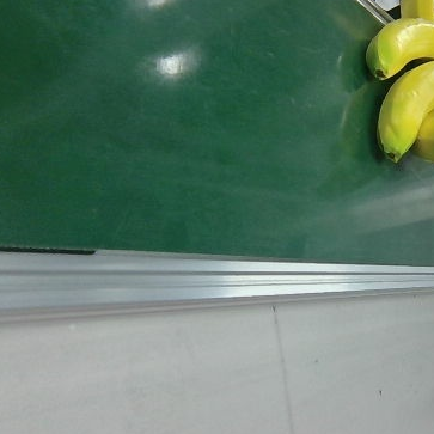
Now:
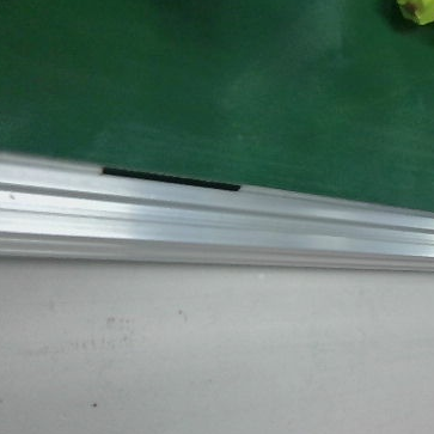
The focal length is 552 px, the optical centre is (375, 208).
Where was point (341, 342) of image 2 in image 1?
[159, 384]
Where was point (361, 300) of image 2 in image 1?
[178, 340]
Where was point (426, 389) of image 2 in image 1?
[244, 417]
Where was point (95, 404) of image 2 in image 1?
out of view
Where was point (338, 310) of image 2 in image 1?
[155, 352]
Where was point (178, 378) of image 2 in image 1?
out of view
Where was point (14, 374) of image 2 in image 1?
out of view
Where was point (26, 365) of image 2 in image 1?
out of view
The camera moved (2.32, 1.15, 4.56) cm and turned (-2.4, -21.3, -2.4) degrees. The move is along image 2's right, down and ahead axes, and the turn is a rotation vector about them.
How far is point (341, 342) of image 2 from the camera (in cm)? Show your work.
In image 1: (159, 384)
Lens distortion: small
Without the rotation = (159, 384) rotated by (2.4, 21.3, 2.4) degrees = (369, 343)
Shift in x = 369 - 341 = 28 px
Pixels from centre = 369 - 375 = -6 px
Depth = (focal length · move right - pixels from centre · move ahead) / shift = (552 · 2.32 - (-6) · 4.56) / 28 = (1280.64 - (-27.36)) / 28 = 1308 / 28 = 46.7 cm
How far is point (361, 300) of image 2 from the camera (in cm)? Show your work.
In image 1: (178, 340)
Lens distortion: small
Without the rotation = (178, 340) rotated by (2.4, 21.3, 2.4) degrees = (387, 305)
Shift in x = 387 - 361 = 26 px
Pixels from centre = 387 - 375 = 12 px
Depth = (focal length · move right - pixels from centre · move ahead) / shift = (552 · 2.32 - 12 · 4.56) / 26 = (1280.64 - 54.72) / 26 = 1225.92 / 26 = 47.2 cm
